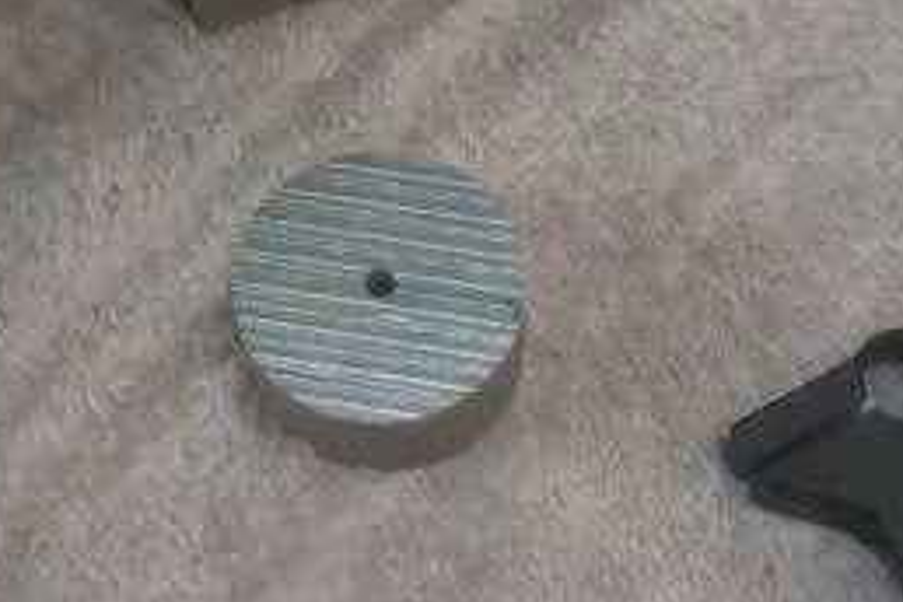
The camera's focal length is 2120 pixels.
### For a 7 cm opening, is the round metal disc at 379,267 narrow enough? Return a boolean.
true

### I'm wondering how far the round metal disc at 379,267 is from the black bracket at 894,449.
8.9 cm

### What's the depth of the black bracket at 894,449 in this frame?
35.2 cm

